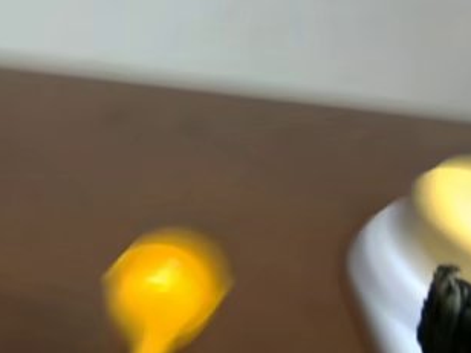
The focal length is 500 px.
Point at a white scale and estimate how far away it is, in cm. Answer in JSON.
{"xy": [390, 265], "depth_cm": 32.5}
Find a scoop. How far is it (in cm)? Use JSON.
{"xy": [165, 281], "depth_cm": 31.1}
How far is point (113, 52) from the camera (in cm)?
59.7
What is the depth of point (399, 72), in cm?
63.6
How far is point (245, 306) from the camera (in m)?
0.32
